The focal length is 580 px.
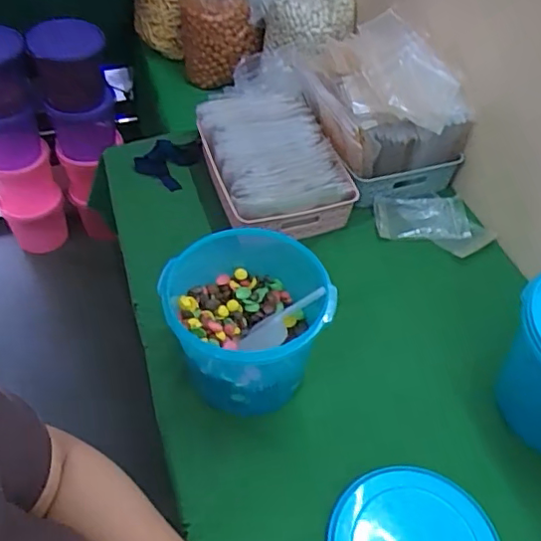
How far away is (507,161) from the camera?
40.64 inches

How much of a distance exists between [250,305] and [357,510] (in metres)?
0.304

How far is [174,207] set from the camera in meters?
1.107

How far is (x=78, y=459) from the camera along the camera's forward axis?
469 millimetres

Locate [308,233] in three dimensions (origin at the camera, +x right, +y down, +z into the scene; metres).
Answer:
(0.068, -0.066, 1.021)

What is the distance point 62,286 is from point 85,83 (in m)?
0.628

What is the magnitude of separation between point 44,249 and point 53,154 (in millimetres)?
311

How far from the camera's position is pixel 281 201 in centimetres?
96.6

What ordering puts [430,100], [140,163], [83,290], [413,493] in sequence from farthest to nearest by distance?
[83,290] → [140,163] → [430,100] → [413,493]

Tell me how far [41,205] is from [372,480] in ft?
5.092

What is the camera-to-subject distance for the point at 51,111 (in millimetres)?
1749

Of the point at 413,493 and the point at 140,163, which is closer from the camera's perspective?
the point at 413,493

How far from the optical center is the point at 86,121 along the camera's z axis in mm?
1737

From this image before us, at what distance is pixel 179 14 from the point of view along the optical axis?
1.467m

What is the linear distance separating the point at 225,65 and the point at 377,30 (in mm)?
501

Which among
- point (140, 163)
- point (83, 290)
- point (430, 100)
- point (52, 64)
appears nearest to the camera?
point (430, 100)

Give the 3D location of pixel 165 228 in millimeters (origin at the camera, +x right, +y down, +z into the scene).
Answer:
(-205, -83, 1127)

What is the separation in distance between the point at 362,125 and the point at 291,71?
10.53 inches

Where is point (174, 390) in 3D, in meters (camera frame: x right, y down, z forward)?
(-0.138, 0.172, 0.826)

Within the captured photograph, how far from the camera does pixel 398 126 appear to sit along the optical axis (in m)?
0.996

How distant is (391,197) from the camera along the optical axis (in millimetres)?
1074

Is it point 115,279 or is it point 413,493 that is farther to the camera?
point 115,279

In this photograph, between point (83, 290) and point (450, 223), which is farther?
point (83, 290)
